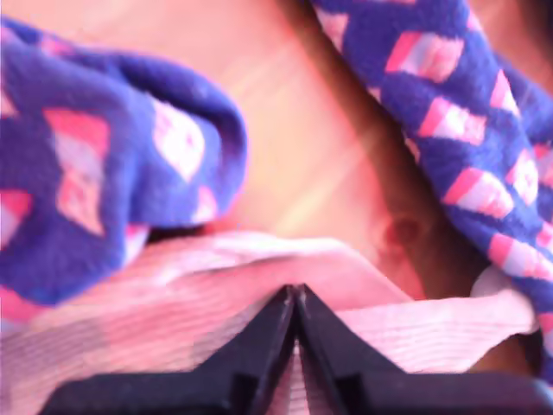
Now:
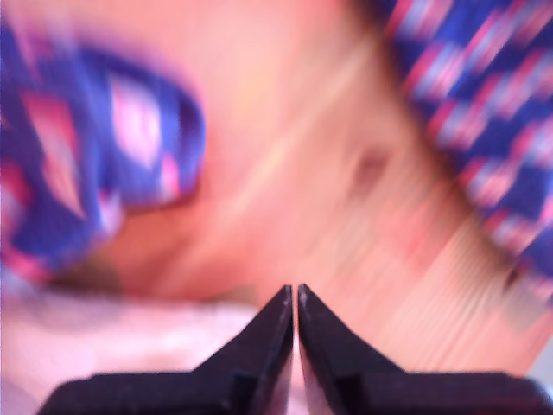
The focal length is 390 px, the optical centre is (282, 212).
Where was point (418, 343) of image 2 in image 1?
out of view
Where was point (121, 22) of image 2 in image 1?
[131, 46]
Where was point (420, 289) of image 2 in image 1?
hidden
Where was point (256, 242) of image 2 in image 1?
hidden
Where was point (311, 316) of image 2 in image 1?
on the gripper
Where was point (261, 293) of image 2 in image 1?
hidden
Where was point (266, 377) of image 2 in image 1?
on the gripper
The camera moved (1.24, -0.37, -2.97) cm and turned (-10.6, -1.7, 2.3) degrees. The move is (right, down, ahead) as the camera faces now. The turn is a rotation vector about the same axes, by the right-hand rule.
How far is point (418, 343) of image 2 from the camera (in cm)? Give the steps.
In image 1: out of view, so can't triangulate
Estimated depth ≈ 19.0 cm
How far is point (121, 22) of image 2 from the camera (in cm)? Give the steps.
In image 1: (131, 46)
Lens distortion: small
With the camera's turn undone = (131, 46) rotated by (10.6, 1.7, -2.3) degrees = (121, -38)
Parallax in y = -38 − 22 = -60 px
Pixels from centre = -38 − 212 = -250 px
Depth = (focal length × move down − pixels from centre × move ahead) / parallax = (390 × (-0.37) − (-250) × (-2.97)) / (-60) = (-144.3 − 742.5) / (-60) = -886.8 / (-60) = 14.8 cm
